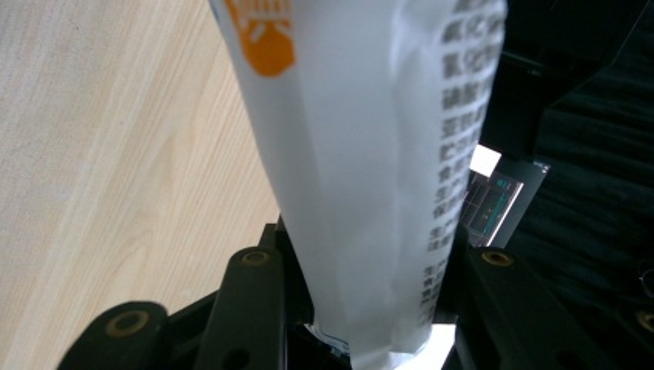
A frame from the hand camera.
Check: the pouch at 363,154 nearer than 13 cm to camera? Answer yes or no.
Yes.
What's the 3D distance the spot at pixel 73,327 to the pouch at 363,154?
~26.8 cm.
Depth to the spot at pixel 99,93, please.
~17.1 cm.
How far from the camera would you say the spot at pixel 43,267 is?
~18.7 cm.
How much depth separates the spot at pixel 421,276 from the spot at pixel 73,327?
~15.4 cm.
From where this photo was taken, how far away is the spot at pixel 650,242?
~160.6 cm.
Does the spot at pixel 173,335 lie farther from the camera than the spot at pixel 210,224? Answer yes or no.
No.
